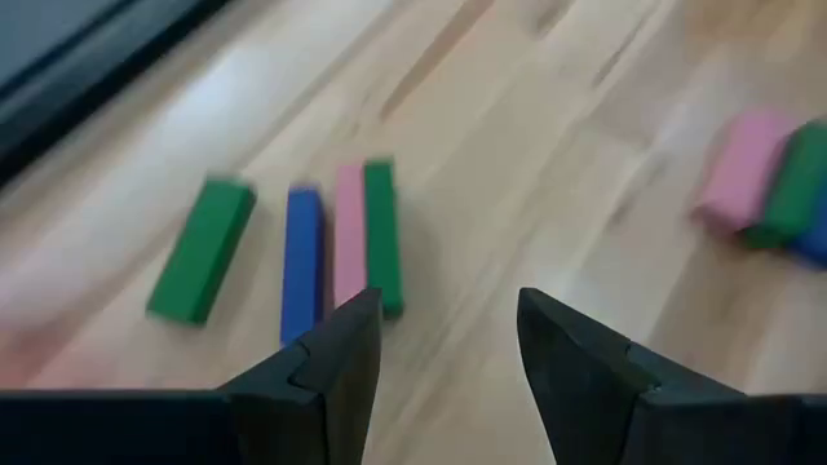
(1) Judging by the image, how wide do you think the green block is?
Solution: 2.6 cm.
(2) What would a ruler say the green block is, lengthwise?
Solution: 7.2 cm.
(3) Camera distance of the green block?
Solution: 19.5 cm.
